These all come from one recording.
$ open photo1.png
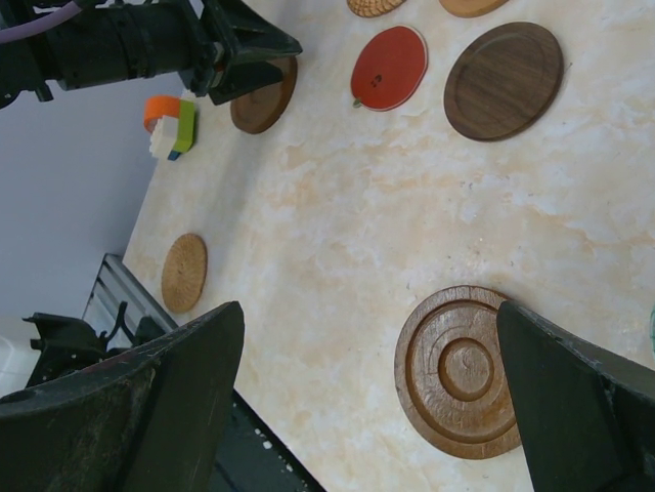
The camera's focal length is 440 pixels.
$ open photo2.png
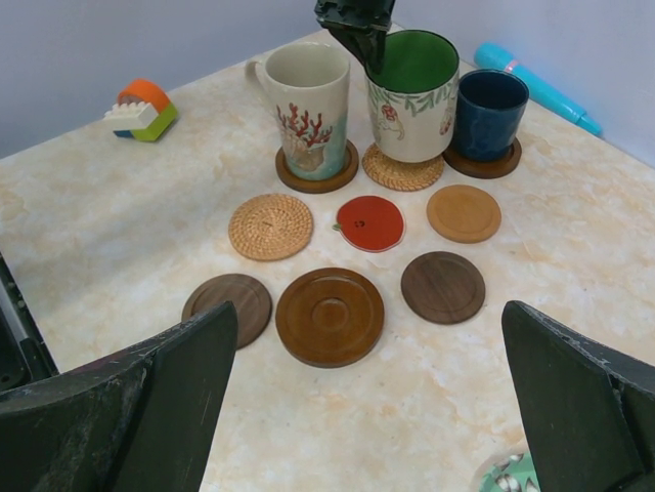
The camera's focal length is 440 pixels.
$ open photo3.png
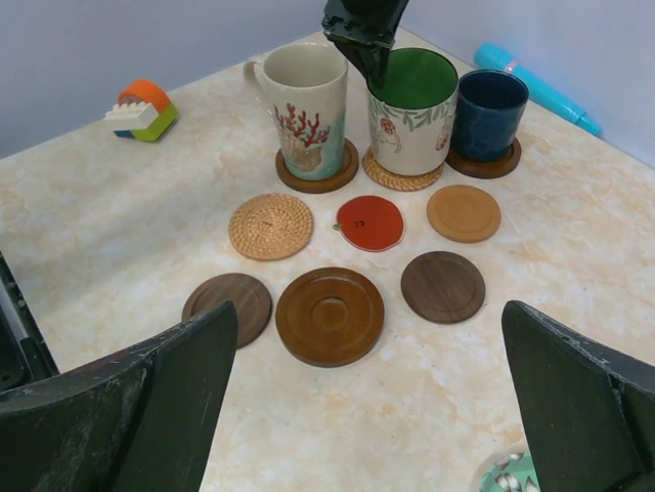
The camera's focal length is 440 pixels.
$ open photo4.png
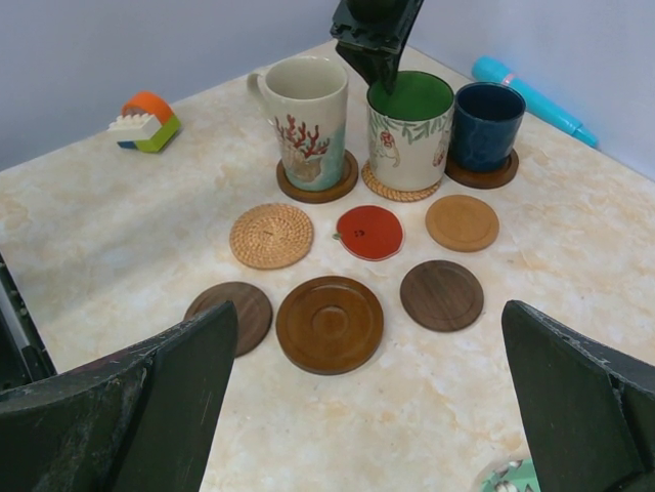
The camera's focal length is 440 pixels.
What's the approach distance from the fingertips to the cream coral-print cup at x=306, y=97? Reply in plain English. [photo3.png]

Around 33.2cm forward.

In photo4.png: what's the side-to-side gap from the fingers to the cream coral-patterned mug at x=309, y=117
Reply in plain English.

Probably 7.3cm to the left.

